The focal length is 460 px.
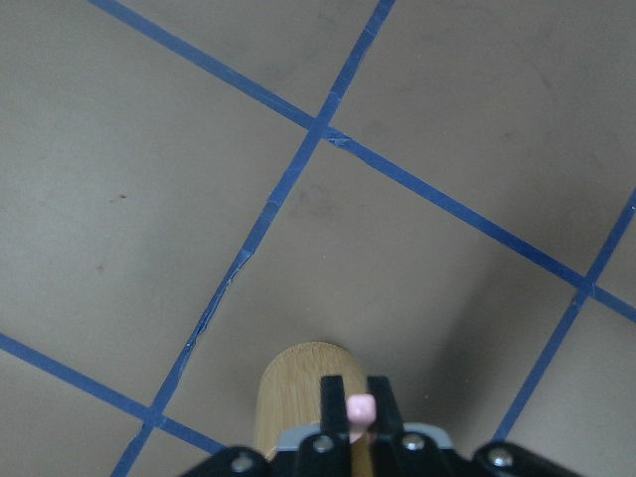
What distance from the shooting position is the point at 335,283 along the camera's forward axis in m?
0.334

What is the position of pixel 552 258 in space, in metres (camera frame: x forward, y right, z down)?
(0.346, 0.174, 0.015)

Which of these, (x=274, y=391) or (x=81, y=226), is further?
(x=81, y=226)

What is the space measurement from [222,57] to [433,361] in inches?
10.45

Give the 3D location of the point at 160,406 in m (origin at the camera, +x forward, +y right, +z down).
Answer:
(0.329, -0.114, 0.120)

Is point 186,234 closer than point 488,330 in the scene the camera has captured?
Yes

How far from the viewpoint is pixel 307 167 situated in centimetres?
32.7

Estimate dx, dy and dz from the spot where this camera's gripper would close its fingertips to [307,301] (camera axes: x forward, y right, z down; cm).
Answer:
(17.3, -2.1, -1.2)

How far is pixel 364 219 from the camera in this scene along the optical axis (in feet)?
1.092

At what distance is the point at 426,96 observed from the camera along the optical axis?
331 mm

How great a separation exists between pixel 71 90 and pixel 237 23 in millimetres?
121

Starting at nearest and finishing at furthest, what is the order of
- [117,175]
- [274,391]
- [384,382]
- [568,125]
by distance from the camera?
[384,382] → [274,391] → [117,175] → [568,125]

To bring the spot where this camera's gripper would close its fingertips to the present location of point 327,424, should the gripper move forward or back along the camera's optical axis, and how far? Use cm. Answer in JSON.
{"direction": "back", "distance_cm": 3.5}

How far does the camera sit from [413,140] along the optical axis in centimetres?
33.2

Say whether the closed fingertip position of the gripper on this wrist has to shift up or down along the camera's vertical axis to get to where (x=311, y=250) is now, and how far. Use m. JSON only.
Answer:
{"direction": "up", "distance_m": 0.049}

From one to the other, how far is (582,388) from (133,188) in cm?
36.6

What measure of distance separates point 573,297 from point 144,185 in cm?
32.5

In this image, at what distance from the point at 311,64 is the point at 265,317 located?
0.182 meters

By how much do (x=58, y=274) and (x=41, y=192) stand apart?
0.057 m

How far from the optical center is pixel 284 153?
0.325 meters

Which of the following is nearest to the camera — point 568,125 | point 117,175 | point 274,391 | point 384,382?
point 384,382

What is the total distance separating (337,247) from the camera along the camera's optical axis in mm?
333

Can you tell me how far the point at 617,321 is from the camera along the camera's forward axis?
355mm

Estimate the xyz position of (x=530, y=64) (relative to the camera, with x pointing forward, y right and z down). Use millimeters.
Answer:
(335, 153, -127)

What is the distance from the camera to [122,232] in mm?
320

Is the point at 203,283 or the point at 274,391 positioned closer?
the point at 274,391

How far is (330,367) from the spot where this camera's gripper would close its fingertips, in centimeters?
12.4
